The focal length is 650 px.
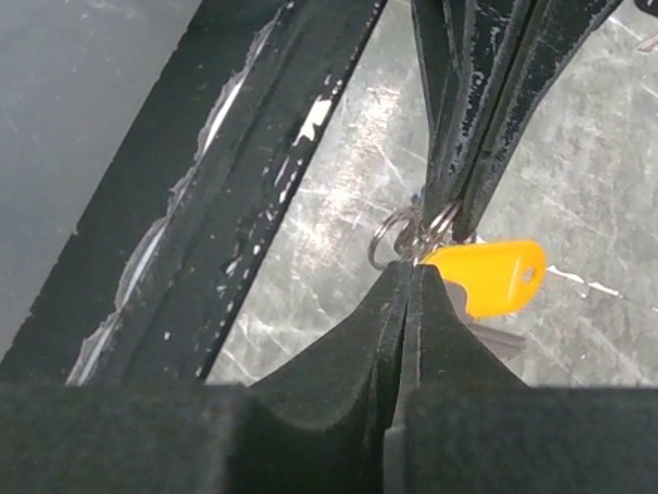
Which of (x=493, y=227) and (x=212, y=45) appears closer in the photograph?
(x=493, y=227)

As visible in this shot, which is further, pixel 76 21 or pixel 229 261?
pixel 76 21

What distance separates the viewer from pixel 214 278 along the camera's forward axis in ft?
1.390

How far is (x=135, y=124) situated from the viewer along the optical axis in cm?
45.3

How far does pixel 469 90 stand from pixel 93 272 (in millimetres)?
339

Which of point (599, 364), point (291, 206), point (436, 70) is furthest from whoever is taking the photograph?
point (291, 206)

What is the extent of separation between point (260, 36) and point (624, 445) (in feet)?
1.491

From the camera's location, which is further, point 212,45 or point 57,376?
point 212,45

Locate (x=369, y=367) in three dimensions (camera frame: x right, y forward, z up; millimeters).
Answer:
(6, 88, -16)

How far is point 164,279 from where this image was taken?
1.401 feet

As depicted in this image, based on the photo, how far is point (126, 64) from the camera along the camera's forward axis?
0.466m

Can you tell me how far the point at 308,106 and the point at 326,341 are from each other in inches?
14.04

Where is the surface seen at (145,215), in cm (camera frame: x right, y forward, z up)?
(-11.5, 43.6, 2.1)

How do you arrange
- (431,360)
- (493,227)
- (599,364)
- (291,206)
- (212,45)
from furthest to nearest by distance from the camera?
(212,45) > (291,206) > (493,227) > (599,364) > (431,360)

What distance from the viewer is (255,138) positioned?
17.29 inches

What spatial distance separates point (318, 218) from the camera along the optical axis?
1.385 ft

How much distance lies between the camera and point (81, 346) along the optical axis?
1.390ft

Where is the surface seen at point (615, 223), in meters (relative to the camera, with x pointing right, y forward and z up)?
(0.181, 0.388, 0.014)

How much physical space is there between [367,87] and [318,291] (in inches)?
5.59

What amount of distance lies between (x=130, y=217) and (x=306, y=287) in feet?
0.402

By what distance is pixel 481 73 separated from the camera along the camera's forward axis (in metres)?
0.147

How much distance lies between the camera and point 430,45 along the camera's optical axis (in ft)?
0.608

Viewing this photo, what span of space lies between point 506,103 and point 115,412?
0.133 meters
